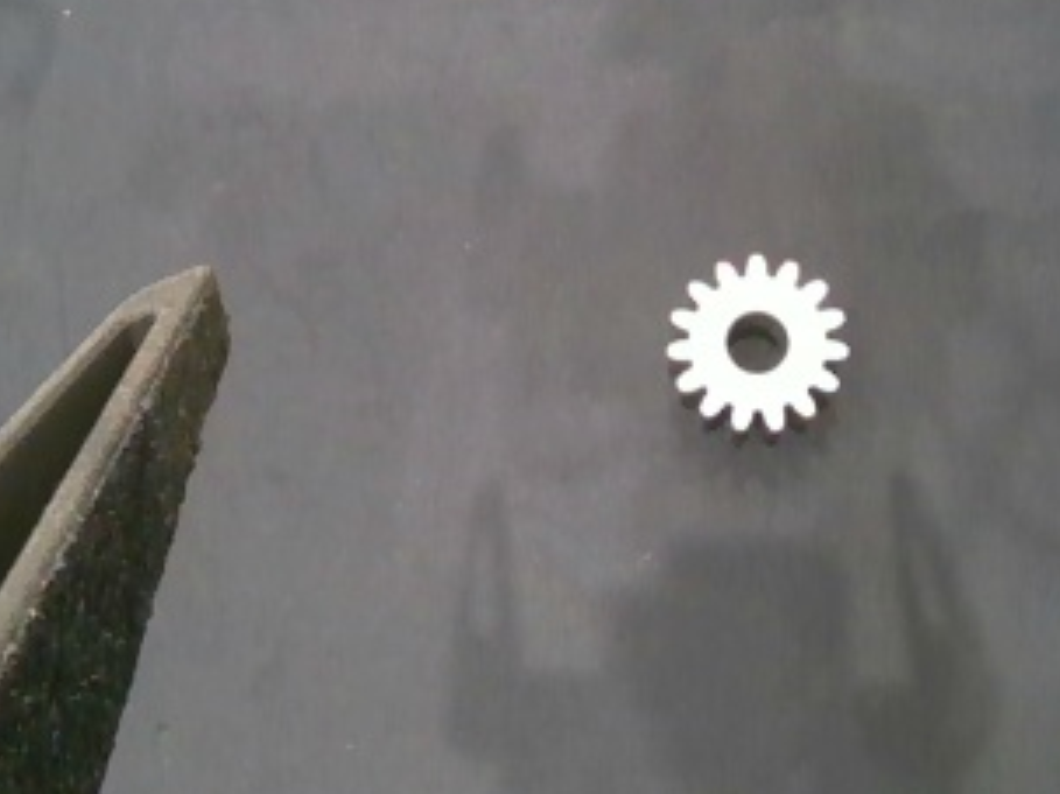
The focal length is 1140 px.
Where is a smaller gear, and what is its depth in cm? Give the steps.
Location: (757, 306)
Edge pixels: (740, 432), (773, 270)
Size in pixels = √((773 − 740)² + (432 − 270)²) = 165 px
True size ≈ 3.9 cm
Depth = focal length × true size ÷ size in pixels = 1140 × 3.9 ÷ 165 = 26.9 cm
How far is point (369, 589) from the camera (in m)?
0.293
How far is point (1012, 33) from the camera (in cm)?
29.8
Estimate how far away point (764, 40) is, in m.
0.305
